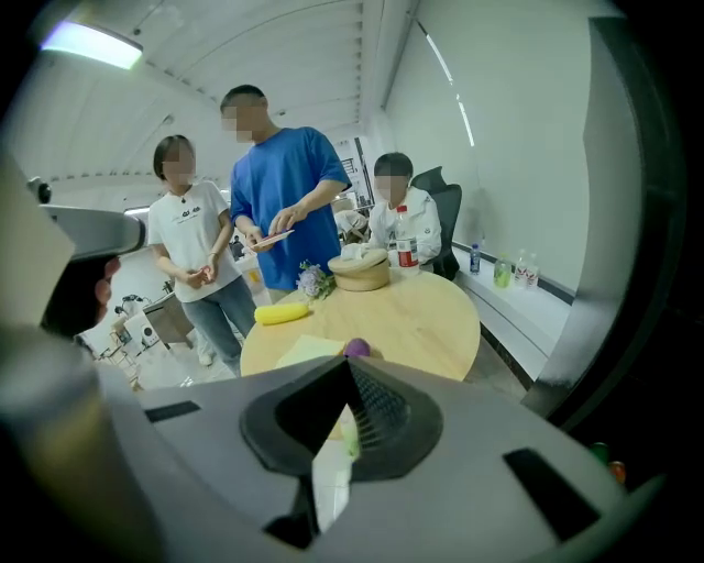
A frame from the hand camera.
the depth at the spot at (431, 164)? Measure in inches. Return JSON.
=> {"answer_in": 55.8}
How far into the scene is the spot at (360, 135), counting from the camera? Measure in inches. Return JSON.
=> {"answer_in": 116.4}
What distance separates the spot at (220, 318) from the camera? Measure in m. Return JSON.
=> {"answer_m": 0.710}
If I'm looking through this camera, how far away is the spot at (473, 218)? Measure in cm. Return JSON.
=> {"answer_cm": 109.0}
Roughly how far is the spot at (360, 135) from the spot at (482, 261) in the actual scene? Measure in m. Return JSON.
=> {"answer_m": 3.569}
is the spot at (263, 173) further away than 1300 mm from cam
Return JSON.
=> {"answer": false}
